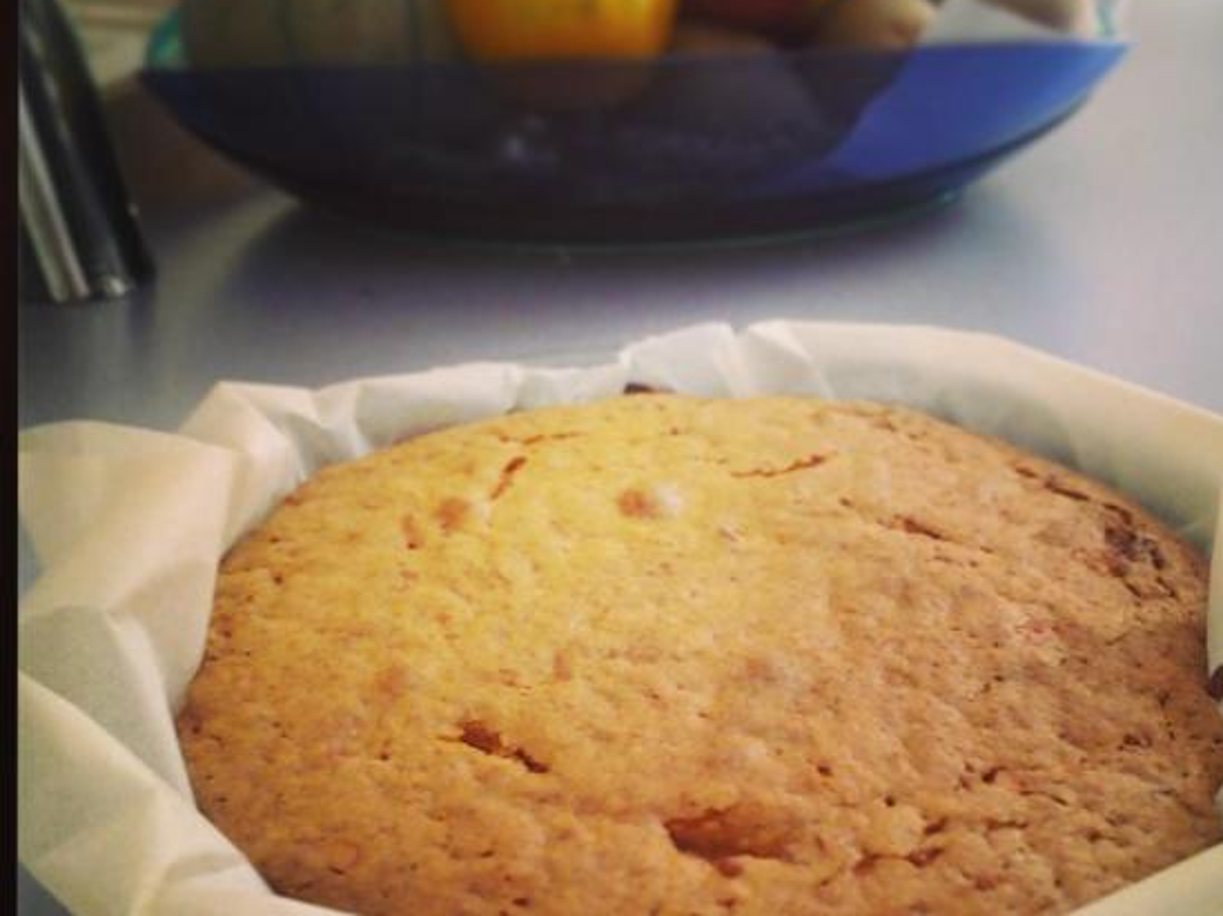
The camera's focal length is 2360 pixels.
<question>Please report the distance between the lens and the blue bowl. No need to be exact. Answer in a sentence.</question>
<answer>Looking through the camera, the blue bowl is about 86 cm away.</answer>
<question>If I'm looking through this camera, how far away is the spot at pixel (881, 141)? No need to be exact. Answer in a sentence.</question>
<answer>The z-distance from the camera to the spot at pixel (881, 141) is 89 cm.</answer>
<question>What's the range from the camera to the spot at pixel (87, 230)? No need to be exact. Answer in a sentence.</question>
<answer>Measured from the camera, the spot at pixel (87, 230) is 92 cm away.</answer>
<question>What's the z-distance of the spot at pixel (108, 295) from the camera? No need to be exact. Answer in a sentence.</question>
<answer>From the look of it, the spot at pixel (108, 295) is 93 cm from the camera.</answer>
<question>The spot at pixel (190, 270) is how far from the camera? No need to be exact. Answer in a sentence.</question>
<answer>Relative to the camera, the spot at pixel (190, 270) sits at a depth of 97 cm.</answer>
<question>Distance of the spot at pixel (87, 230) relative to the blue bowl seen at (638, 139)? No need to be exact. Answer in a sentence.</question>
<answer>As the crow flies, the blue bowl seen at (638, 139) to the spot at pixel (87, 230) is 23 cm.</answer>
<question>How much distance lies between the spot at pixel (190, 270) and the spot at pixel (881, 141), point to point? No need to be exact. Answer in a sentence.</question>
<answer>Measured point to point, the spot at pixel (190, 270) and the spot at pixel (881, 141) are 29 cm apart.</answer>
